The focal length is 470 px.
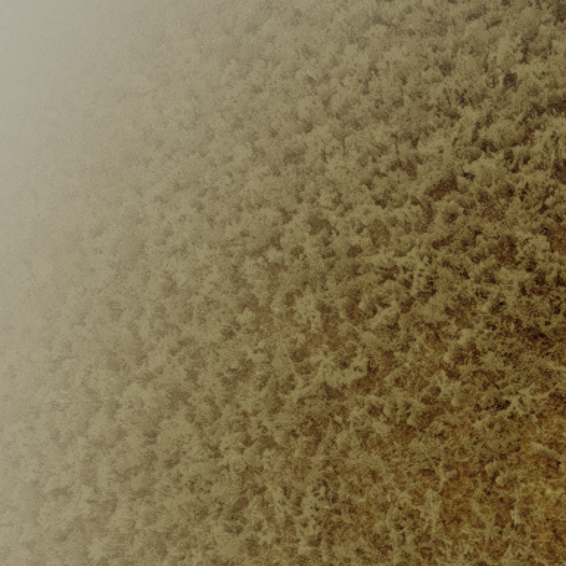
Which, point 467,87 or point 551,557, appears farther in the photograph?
point 467,87

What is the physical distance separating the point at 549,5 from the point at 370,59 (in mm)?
3109

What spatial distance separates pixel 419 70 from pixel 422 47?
1.20 ft

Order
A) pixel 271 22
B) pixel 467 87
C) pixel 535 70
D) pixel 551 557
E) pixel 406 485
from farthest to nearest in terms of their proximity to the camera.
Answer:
pixel 271 22 > pixel 467 87 > pixel 535 70 > pixel 406 485 > pixel 551 557

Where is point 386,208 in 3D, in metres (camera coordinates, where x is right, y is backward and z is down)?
(1.78, -8.75, -1.25)

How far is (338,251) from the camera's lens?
892 centimetres

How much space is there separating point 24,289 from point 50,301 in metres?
2.38

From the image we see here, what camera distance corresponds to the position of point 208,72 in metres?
14.4

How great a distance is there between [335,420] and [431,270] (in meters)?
2.87

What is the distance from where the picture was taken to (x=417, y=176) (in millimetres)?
8835

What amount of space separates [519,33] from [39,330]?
13.1m

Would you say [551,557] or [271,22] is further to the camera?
[271,22]

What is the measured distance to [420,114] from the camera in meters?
9.25

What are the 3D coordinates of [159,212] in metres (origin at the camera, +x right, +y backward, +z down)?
(-3.35, -12.67, -1.82)

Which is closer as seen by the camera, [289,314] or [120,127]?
[289,314]

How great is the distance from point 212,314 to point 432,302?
4.55 m

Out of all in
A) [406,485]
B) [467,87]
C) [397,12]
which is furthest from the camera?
[397,12]

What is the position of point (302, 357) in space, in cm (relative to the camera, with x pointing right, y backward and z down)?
(33, -859, 140)

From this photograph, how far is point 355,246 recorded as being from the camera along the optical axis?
9.10 metres

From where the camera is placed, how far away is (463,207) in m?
8.35

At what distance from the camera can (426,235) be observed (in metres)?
8.12

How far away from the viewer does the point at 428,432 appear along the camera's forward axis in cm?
674

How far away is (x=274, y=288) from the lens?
29.4 feet
